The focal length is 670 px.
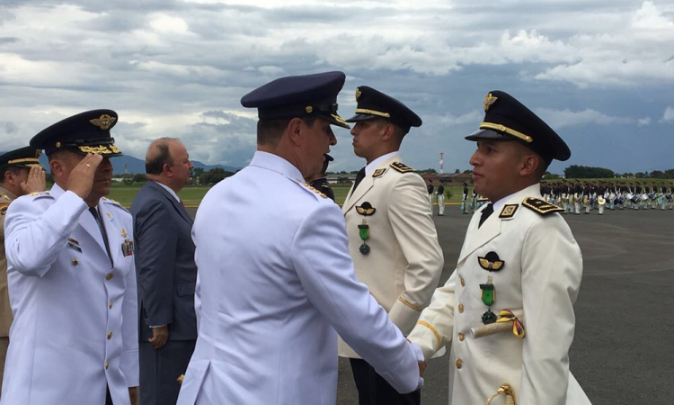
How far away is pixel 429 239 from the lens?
428 cm

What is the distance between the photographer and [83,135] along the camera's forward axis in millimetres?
3398

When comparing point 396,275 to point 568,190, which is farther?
point 568,190

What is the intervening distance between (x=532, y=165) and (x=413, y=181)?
1.41 meters

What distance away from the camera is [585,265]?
1597cm

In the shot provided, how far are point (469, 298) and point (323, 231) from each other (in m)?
1.13

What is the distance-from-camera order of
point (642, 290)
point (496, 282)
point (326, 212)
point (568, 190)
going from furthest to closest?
point (568, 190), point (642, 290), point (496, 282), point (326, 212)

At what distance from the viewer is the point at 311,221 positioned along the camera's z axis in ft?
7.42

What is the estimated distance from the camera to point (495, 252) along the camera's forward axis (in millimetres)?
3027

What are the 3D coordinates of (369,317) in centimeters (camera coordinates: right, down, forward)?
(11, 40, 235)

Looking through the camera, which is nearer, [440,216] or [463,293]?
[463,293]

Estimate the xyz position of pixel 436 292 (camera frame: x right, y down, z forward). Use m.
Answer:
(0.54, 0.49, 3.68)

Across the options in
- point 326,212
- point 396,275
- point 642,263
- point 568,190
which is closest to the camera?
point 326,212

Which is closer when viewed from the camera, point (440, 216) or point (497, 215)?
point (497, 215)

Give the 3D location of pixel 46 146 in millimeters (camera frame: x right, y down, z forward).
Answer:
(-1458, -282, 3377)

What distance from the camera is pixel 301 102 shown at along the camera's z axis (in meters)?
2.51

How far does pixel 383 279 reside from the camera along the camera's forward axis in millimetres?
4422

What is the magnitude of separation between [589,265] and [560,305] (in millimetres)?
14248

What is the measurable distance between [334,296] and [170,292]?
9.23 ft

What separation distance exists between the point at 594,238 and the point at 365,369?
832 inches

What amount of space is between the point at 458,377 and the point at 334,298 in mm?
1197

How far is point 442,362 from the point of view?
24.5ft

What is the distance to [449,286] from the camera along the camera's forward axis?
11.9 ft
